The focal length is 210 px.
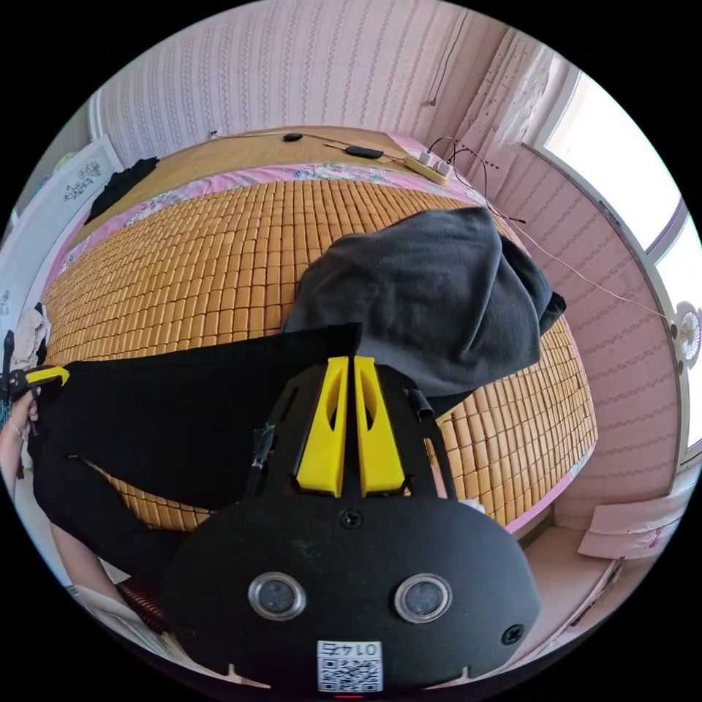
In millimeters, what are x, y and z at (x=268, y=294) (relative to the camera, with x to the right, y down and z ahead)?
(-129, -99, 291)

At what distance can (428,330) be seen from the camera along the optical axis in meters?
0.20

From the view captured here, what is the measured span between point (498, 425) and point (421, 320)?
220 mm

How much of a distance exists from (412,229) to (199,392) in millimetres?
318

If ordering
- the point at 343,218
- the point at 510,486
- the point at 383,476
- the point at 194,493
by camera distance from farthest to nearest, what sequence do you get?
the point at 343,218 → the point at 510,486 → the point at 194,493 → the point at 383,476

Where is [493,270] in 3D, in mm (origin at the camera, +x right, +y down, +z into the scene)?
(151, -95, 179)

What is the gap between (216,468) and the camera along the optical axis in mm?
187

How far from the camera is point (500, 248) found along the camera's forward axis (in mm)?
184

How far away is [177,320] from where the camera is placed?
0.26 m

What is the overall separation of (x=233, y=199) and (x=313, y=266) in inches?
14.75

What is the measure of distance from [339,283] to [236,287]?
0.18m

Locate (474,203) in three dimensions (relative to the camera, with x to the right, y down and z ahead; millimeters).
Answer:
(456, -581, 560)

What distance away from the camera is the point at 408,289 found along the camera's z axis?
0.664ft

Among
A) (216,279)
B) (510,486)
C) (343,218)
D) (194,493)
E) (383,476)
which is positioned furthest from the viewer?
(343,218)

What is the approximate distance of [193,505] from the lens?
0.17 meters

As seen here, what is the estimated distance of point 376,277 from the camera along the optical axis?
21.1cm

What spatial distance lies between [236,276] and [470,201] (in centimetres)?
82.1

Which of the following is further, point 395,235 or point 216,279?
point 216,279

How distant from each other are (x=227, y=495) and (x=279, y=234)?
0.43 meters

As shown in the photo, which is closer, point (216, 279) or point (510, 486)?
point (510, 486)

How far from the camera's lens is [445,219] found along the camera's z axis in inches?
7.87

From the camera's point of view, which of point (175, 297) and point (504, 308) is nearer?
point (504, 308)

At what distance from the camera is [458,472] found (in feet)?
0.77
